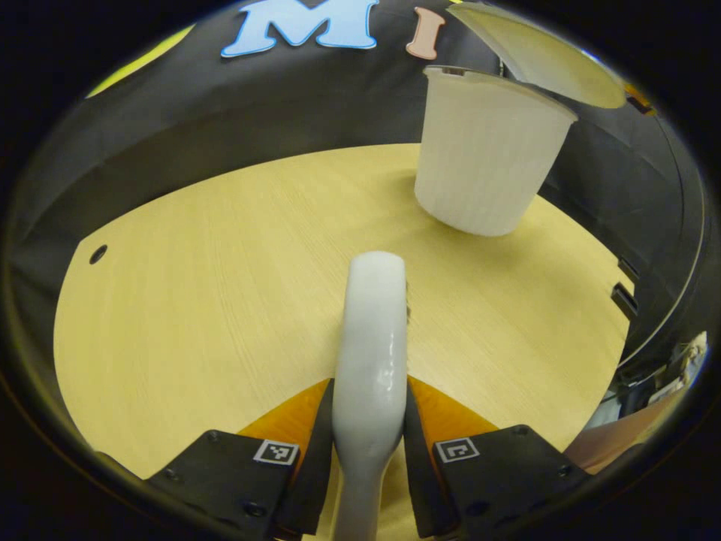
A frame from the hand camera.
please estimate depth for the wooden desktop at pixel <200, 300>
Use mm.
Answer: 238 mm
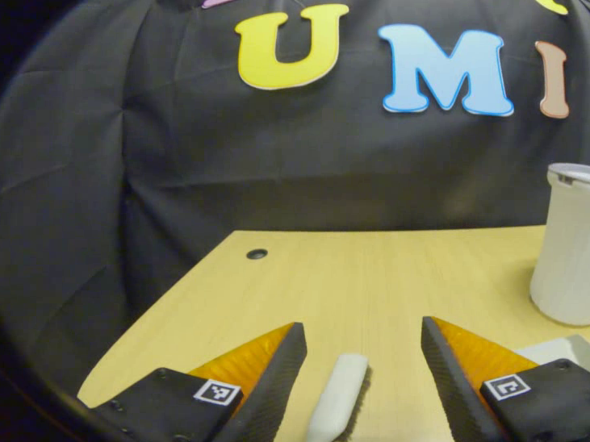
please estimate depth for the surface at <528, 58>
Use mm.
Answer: 254 mm
